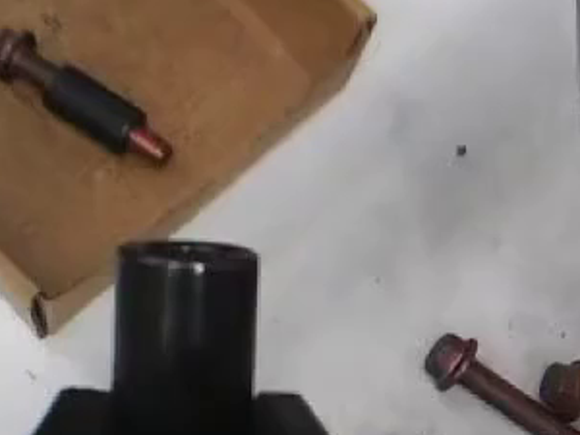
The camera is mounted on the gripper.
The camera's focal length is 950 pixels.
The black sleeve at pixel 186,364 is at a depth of 11.0 centimeters.
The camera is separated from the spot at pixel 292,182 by 34.6 centimeters.
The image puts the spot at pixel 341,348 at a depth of 32.6 centimeters.
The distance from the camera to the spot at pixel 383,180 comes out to 35.2 centimeters.
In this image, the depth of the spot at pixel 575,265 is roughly 35.2 centimeters.
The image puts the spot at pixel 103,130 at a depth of 32.5 centimeters.
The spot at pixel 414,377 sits 32.7 centimeters from the camera.
